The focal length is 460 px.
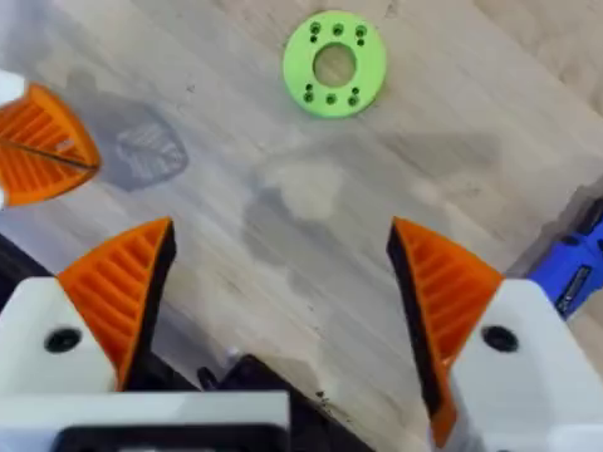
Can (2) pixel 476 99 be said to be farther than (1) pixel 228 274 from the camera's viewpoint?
No

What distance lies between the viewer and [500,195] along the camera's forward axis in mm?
434

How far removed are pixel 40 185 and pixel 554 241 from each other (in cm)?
42.9

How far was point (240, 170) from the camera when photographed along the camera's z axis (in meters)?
0.436

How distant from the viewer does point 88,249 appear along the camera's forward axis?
1.492 feet

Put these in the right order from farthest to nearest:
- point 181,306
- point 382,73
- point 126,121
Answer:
point 181,306, point 126,121, point 382,73

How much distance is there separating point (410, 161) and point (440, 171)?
1.14 inches

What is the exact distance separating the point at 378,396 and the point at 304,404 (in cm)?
7.6

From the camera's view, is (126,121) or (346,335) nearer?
(126,121)

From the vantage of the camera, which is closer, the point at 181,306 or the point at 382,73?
the point at 382,73

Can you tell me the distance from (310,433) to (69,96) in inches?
15.79

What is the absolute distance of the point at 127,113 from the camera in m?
0.428

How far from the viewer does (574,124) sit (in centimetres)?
42.1

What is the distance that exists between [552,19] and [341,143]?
0.205 metres

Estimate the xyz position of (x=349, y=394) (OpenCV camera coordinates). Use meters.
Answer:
(0.049, 0.173, 0.478)

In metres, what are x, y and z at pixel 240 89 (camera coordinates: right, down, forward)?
(-0.057, -0.127, 0.421)

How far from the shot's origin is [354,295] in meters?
0.457

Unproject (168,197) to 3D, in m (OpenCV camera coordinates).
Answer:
(-0.130, -0.028, 0.442)

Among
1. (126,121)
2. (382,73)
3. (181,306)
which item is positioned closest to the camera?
(382,73)

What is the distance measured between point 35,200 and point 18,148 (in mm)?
32

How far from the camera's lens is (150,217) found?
17.57 inches

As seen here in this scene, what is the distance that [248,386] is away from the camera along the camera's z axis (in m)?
0.450

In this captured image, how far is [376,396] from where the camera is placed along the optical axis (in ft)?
1.565
